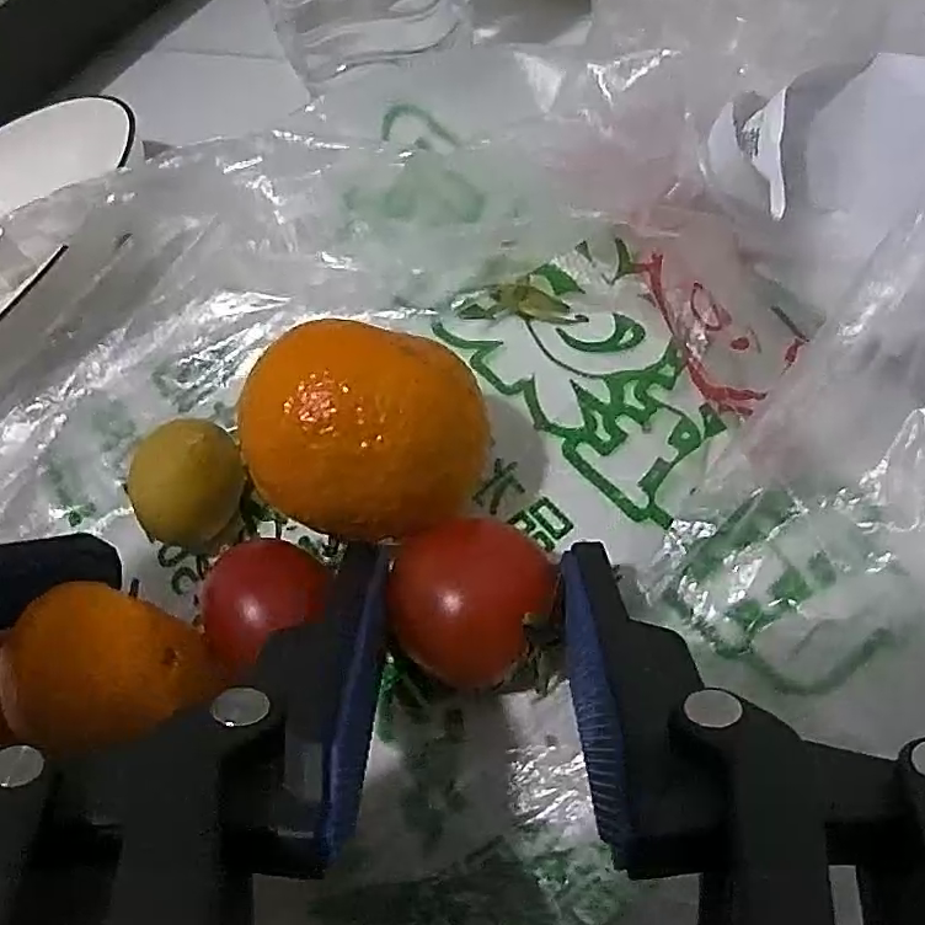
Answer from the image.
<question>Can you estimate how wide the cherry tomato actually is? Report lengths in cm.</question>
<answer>2.5</answer>
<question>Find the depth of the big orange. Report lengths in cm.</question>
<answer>11.8</answer>
